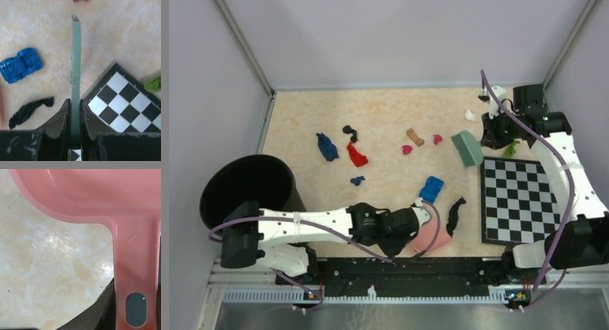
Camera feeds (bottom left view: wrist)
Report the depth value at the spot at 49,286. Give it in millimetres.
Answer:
237
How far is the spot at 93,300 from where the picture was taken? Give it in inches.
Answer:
9.4
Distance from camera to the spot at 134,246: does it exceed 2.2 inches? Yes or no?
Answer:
Yes
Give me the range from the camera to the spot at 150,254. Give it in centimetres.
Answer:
12.2
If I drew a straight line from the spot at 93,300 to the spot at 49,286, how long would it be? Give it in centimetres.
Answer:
4.6
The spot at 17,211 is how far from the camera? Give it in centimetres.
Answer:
20.9
